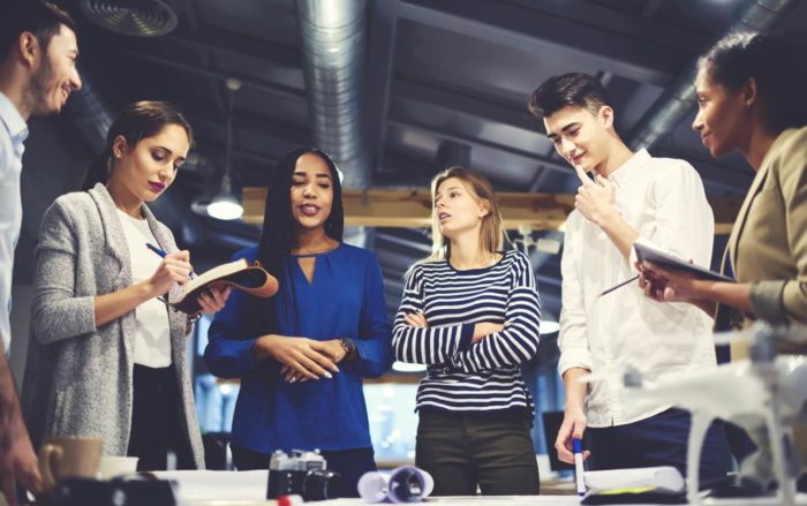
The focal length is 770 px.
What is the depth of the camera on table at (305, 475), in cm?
118.0
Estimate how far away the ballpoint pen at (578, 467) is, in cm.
159.5
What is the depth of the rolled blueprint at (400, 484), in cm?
126.7
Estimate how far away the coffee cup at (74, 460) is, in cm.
97.5
